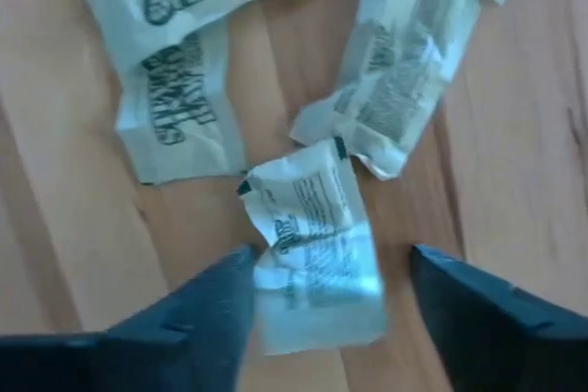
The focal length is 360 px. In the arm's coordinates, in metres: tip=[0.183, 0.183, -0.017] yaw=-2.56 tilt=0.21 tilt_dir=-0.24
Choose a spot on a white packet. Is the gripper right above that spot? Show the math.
White packet: at (319, 286)
Spot straight below the gripper: (338, 258)
Error right in the image ~ -0.004 m
Error up in the image ~ -0.002 m
Image right, in the arm's axes = (cos(yaw), sin(yaw)) = (cos(-2.56), sin(-2.56)) = (-0.836, -0.549)
Image up, in the arm's axes = (-sin(yaw), cos(yaw)) = (0.549, -0.836)
Move = error right * image right + error up * image up = -0.004 * (-0.836, -0.549) + (-0.002) * (0.549, -0.836) = (0.002, 0.004) m
Target = tip + move = (0.183, 0.183) + (0.002, 0.004) = (0.185, 0.187) m
Distance to move = sqrt(0.002**2 + 0.004**2) = 0.004 m
Lined up (within 0.02 m)? 0.004 < 0.02, so yes
